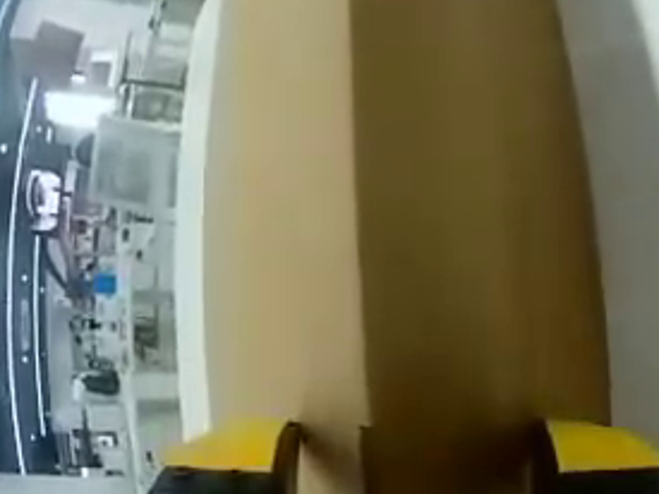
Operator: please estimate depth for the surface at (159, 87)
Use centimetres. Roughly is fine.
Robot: 351
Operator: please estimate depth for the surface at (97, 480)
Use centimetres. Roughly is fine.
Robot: 483
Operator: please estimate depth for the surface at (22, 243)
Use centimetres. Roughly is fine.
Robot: 545
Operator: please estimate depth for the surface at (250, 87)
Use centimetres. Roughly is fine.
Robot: 17
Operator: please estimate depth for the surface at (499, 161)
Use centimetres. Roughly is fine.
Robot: 12
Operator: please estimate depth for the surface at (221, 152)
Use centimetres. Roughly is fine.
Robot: 21
